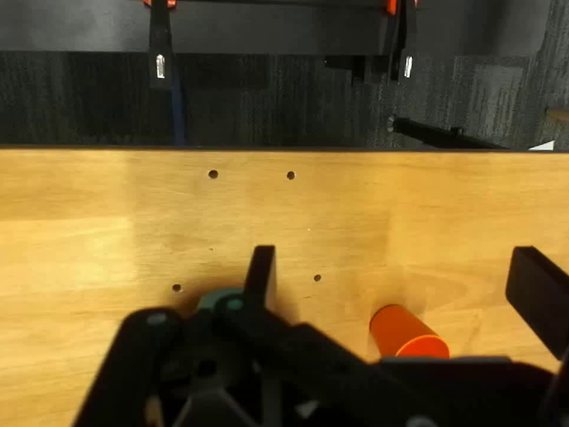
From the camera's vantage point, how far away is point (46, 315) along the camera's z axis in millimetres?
466

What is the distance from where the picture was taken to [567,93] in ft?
4.825

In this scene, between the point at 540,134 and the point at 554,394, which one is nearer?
the point at 554,394

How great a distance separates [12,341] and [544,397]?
52.1 cm

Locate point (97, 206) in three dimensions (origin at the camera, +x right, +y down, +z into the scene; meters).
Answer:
(-0.181, -0.007, 0.437)

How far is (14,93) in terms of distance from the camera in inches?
43.84

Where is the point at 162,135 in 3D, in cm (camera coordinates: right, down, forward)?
(-33.2, -21.4, 121.9)

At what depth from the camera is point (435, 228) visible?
526 millimetres

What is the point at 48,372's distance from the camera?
0.489 metres

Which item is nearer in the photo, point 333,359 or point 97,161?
point 333,359

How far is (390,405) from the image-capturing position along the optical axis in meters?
0.071

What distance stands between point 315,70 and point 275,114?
16.9cm

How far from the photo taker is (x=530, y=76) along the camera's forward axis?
1418 millimetres

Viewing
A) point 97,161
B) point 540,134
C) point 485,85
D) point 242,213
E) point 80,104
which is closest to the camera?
point 97,161

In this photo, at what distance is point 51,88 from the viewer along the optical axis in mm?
1125

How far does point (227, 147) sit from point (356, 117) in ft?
3.109

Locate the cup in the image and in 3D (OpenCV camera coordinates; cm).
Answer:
(403, 332), at (14.0, 14.0, 50.1)

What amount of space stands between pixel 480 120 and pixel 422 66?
0.297 m
